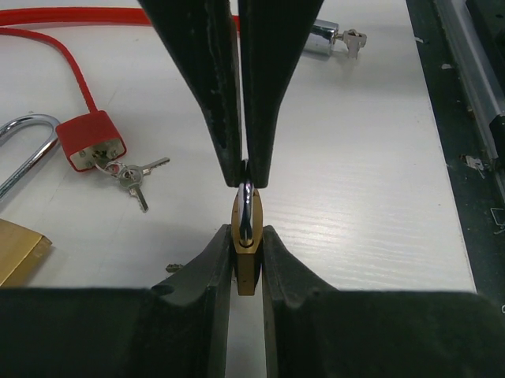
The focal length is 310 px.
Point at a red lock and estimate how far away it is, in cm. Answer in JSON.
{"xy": [90, 135], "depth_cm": 18.6}
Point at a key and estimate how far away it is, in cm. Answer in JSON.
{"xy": [132, 177], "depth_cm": 18.7}
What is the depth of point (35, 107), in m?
0.228
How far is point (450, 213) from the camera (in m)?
0.175
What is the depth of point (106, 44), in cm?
27.2
